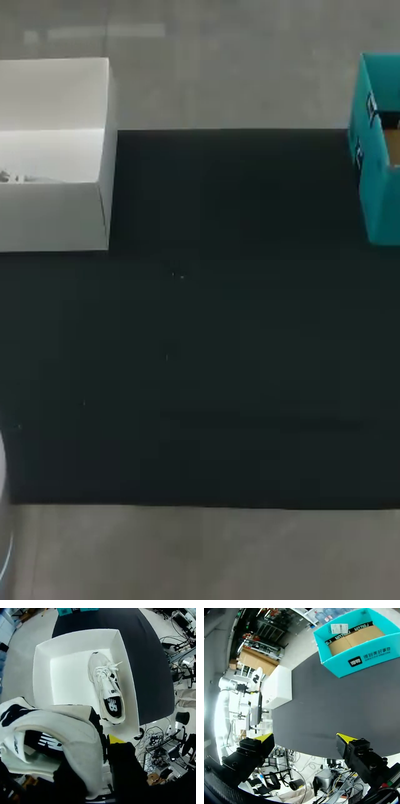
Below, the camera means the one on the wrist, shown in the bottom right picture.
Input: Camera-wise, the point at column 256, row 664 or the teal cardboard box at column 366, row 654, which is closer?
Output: teal cardboard box at column 366, row 654
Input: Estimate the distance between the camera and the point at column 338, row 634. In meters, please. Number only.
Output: 0.36
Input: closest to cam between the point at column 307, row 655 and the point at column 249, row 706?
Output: point at column 307, row 655
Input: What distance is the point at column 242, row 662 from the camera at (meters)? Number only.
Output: 2.77
